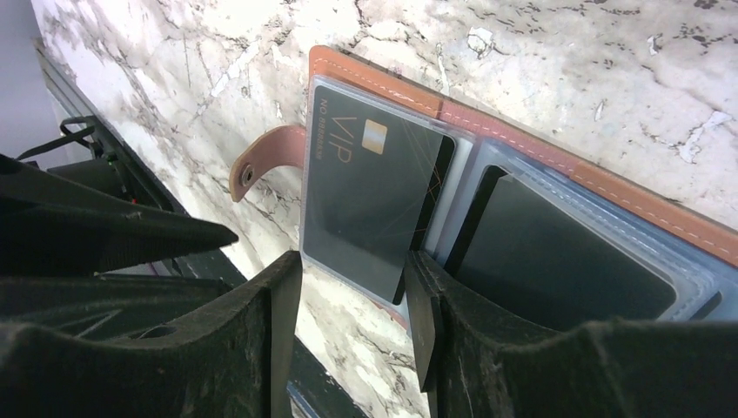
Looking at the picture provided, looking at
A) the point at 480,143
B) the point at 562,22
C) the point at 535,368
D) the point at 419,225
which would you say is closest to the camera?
the point at 535,368

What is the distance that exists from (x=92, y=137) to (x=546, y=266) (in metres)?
0.50

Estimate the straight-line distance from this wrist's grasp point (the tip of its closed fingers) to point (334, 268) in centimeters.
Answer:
3.0

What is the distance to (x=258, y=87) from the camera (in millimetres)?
192

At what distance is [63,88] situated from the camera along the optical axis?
0.49 m

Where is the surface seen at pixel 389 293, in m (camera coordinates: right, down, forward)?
(0.007, 0.035, 0.162)

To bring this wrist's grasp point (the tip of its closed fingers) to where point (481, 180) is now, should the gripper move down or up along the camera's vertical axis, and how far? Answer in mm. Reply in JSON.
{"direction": "up", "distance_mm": 28}

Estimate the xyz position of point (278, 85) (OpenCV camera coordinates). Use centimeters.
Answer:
(-4.5, -6.0, 18.0)

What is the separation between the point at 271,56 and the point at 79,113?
1.489ft

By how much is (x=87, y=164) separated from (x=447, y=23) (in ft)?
1.33

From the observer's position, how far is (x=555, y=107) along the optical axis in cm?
10.1

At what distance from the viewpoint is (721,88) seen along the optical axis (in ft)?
0.26

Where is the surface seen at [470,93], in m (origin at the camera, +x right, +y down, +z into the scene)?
(0.030, -0.036, 0.116)

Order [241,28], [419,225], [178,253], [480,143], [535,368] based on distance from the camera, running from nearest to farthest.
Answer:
[535,368] → [480,143] → [419,225] → [178,253] → [241,28]

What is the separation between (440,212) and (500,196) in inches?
0.89

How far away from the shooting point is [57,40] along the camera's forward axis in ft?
1.41

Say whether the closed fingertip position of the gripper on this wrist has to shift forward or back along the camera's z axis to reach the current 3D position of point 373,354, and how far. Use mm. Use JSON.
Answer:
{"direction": "forward", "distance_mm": 53}

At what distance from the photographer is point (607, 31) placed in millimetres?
88

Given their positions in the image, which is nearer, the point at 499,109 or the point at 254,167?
the point at 499,109

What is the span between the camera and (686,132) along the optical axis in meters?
0.08

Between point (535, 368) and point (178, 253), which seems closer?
point (535, 368)

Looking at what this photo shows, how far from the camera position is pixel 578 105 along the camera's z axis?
0.10 meters

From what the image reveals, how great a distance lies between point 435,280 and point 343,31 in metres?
0.10

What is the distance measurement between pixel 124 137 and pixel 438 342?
1.337 ft

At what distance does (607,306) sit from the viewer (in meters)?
0.10

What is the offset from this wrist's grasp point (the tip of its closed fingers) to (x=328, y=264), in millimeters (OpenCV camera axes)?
(-14, 7, 29)

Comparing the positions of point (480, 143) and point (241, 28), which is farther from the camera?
point (241, 28)
